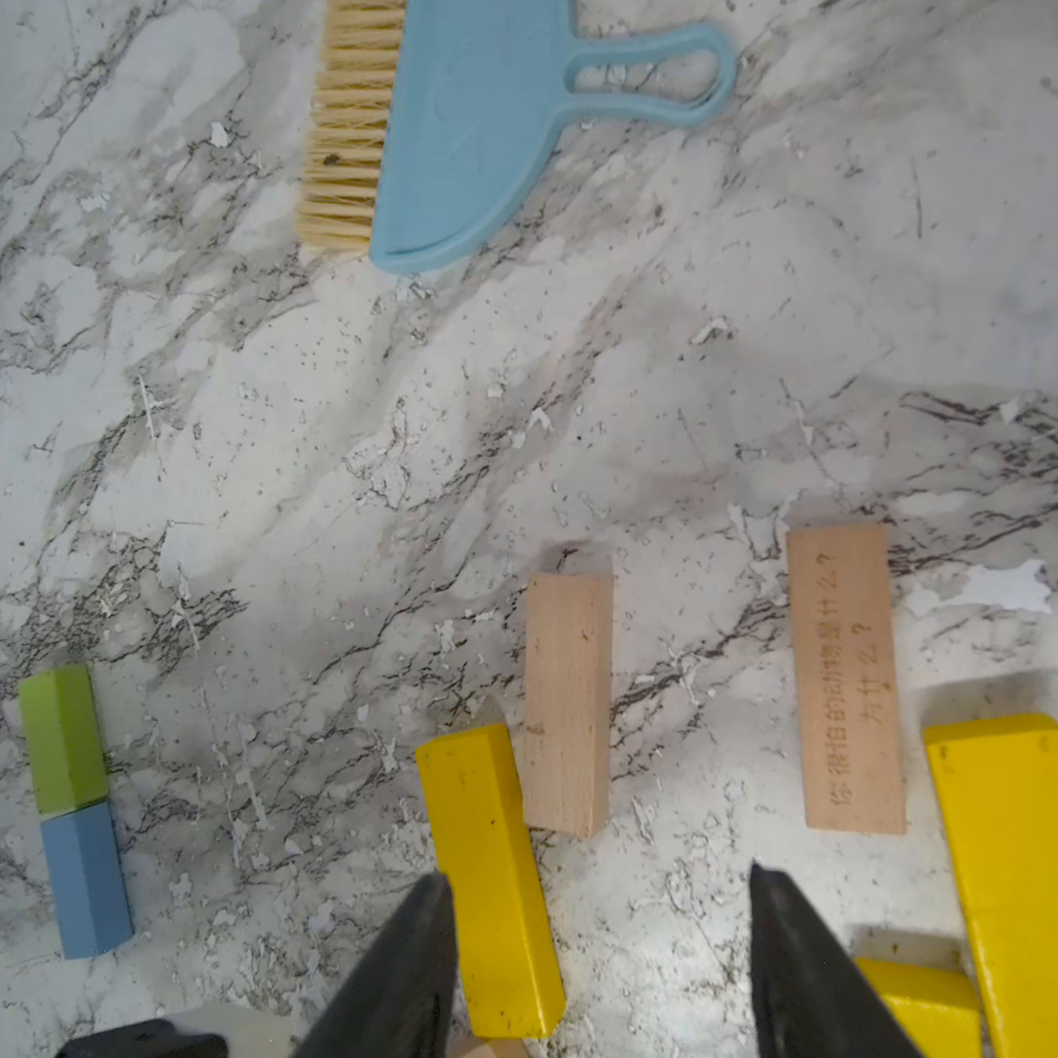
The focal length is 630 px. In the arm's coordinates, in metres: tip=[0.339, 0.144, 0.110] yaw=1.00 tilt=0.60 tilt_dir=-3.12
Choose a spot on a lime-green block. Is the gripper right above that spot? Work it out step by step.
Lime-green block: at (53, 694)
Where the gripper would land: (712, 743)
Gap right in the image ≈ -0.296 m
Gap up in the image ≈ -0.005 m, ignoring height (the point only appears above the landing spot because of the viewpoint)
Image right, in the arm's axes = (cos(yaw), sin(yaw)) = (cos(1.00), sin(1.00)) = (0.540, 0.841)
Image up, in the arm's axes = (-sin(yaw), cos(yaw)) = (-0.841, 0.540)
Move = gap right × image right + gap up × image up = -0.296 × (0.540, 0.841) + (-0.005) × (-0.841, 0.540) = (-0.156, -0.252) m
New position = tip + move = (0.339, 0.144) + (-0.156, -0.252) = (0.183, -0.108) m
Distance to move = √((-0.156)² + (-0.252)²) = 0.296 m
Lined up (within 0.02 m)? 0.296 ≥ 0.02, so no
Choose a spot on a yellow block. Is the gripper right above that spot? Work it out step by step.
Yellow block: at (1001, 764)
Where the gripper would land: (712, 743)
Gap right in the image ≈ 0.072 m
Gap up in the image ≈ 0.006 m, ignoring height (the point only appears below the landing spot because of the viewpoint)
Image right, in the arm's axes = (cos(yaw), sin(yaw)) = (cos(1.00), sin(1.00)) = (0.540, 0.841)
Image up, in the arm's axes = (-sin(yaw), cos(yaw)) = (-0.841, 0.540)
Move = gap right × image right + gap up × image up = 0.072 × (0.540, 0.841) + 0.006 × (-0.841, 0.540) = (0.034, 0.064) m
New position = tip + move = (0.339, 0.144) + (0.034, 0.064) = (0.373, 0.208) m
Distance to move = √(0.034² + 0.064²) = 0.072 m
Lined up (within 0.02 m)? 0.072 ≥ 0.02, so no
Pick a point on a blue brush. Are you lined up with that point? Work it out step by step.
Blue brush: at (434, 134)
Where the gripper would land: (712, 743)
Gap right in the image ≈ -0.094 m
Gap up in the image ≈ 0.191 m
Image right, in the arm's axes = (cos(yaw), sin(yaw)) = (cos(1.00), sin(1.00)) = (0.540, 0.841)
Image up, in the arm's axes = (-sin(yaw), cos(yaw)) = (-0.841, 0.540)
Move = gap right × image right + gap up × image up = -0.094 × (0.540, 0.841) + 0.191 × (-0.841, 0.540) = (-0.211, 0.024) m
New position = tip + move = (0.339, 0.144) + (-0.211, 0.024) = (0.128, 0.168) m
Distance to move = √((-0.211)² + 0.024²) = 0.212 m
Lined up (within 0.02 m)? 0.212 ≥ 0.02, so no
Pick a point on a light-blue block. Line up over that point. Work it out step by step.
Light-blue block: at (78, 835)
Where the gripper would land: (712, 743)
Gap right in the image ≈ -0.281 m
Gap up in the image ≈ -0.063 m
Image right, in the arm's axes = (cos(yaw), sin(yaw)) = (cos(1.00), sin(1.00)) = (0.540, 0.841)
Image up, in the arm's axes = (-sin(yaw), cos(yaw)) = (-0.841, 0.540)
Move = gap right × image right + gap up × image up = -0.281 × (0.540, 0.841) + (-0.063) × (-0.841, 0.540) = (-0.099, -0.270) m
New position = tip + move = (0.339, 0.144) + (-0.099, -0.270) = (0.240, -0.126) m
Distance to move = √((-0.099)² + (-0.270)²) = 0.288 m
Lined up before moving (within 0.02 m)? 0.288 ≥ 0.02, so no
